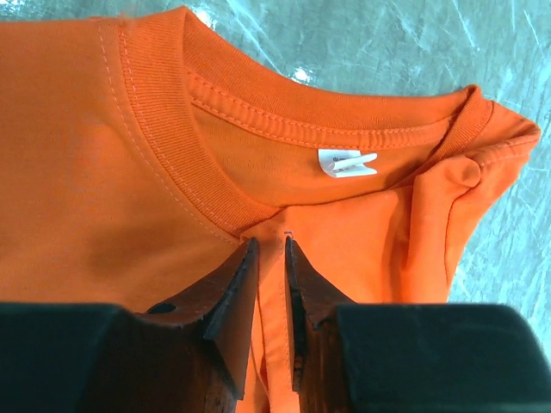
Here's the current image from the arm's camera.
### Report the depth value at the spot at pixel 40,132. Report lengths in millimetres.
The depth is 114mm.

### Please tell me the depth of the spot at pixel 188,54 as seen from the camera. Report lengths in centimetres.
Estimated at 13cm.

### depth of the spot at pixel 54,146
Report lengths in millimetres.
I'd estimate 117mm.

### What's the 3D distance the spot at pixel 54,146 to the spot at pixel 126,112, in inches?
Approximately 1in.

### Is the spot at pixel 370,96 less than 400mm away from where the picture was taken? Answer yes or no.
yes

